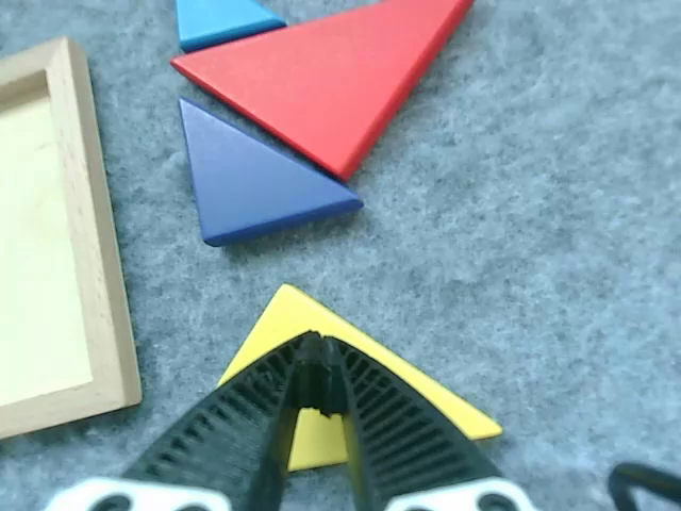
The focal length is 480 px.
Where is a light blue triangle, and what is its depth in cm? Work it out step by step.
Pixel: (220, 18)
Opposite edges: (177, 26), (285, 26)
Apparent size = 285 - 177 = 108 px
True size ~ 3.4 cm
Distance from the camera = focal length * true size / apparent size = 480 * 3.4 / 108 = 15.1 cm
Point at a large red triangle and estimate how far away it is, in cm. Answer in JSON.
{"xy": [335, 71], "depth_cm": 13.6}
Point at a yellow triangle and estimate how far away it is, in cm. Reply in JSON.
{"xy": [289, 315], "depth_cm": 13.1}
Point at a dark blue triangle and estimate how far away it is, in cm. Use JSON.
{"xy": [251, 178], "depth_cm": 13.7}
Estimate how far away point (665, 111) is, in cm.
12.9
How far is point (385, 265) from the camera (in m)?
0.136
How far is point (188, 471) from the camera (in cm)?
7.9
